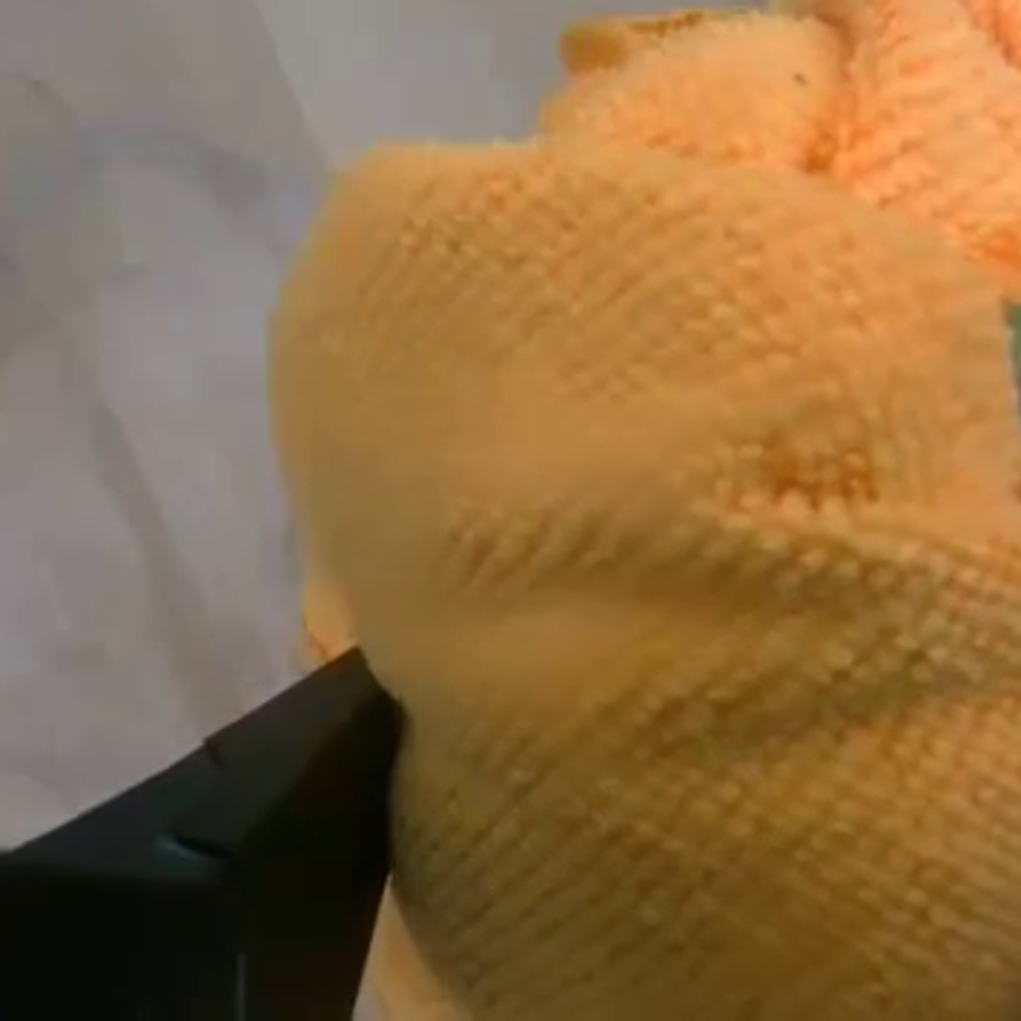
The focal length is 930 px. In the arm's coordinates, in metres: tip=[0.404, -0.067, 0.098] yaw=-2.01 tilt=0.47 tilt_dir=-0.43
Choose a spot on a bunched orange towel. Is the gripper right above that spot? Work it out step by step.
Bunched orange towel: at (724, 566)
Where the gripper would land: (629, 666)
Offset right in the picture ≈ 0.002 m
Offset up in the picture ≈ 0.010 m
Picture right, in the arm's axes = (cos(yaw), sin(yaw)) = (cos(-2.01), sin(-2.01)) = (-0.425, -0.905)
Picture up, in the arm's axes = (-sin(yaw), cos(yaw)) = (0.905, -0.425)
Move = offset right × picture right + offset up × picture up = 0.002 × (-0.425, -0.905) + 0.010 × (0.905, -0.425) = (0.008, -0.006) m
Goal = tip + move = (0.404, -0.067) + (0.008, -0.006) = (0.412, -0.073) m
Distance to move = √(0.008² + (-0.006)²) = 0.010 m
Lined up (within 0.02 m)? 0.010 < 0.02, so yes
